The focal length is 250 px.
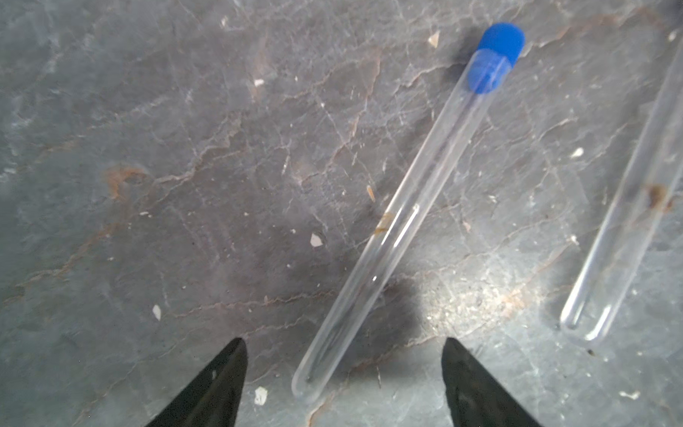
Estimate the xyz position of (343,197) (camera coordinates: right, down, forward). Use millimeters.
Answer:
(1, -6, 110)

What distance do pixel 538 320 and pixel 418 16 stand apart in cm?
13.2

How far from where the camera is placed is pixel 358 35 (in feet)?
0.346

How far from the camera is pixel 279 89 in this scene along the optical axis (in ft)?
0.353

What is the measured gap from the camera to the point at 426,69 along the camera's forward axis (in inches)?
4.17

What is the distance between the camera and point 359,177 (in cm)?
10.9

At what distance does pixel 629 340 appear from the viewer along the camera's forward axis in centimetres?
11.1

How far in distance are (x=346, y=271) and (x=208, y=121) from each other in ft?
0.282

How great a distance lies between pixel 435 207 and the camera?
0.109 meters

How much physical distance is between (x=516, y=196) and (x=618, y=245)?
0.157 ft

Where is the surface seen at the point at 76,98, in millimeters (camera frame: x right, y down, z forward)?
(-116, -47, 110)

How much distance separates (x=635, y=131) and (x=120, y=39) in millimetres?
221

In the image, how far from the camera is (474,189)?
108 millimetres

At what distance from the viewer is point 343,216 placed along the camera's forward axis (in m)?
0.110

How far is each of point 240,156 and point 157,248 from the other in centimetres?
5.4

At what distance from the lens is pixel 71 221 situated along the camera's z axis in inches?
4.46

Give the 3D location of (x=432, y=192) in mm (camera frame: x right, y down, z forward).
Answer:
(39, -8, 109)

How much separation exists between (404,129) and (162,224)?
0.371ft
